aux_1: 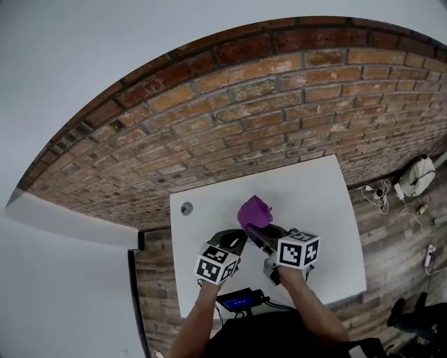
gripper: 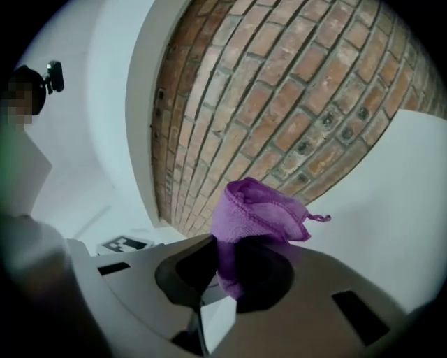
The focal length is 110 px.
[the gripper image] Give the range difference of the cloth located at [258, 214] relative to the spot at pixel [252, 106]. -15.5 centimeters
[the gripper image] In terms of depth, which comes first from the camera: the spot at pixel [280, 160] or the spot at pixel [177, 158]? The spot at pixel [280, 160]
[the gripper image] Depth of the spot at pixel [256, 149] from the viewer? 29.0 centimeters
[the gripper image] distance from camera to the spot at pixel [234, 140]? 30.3 centimeters
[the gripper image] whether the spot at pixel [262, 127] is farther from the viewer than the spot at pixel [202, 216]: No
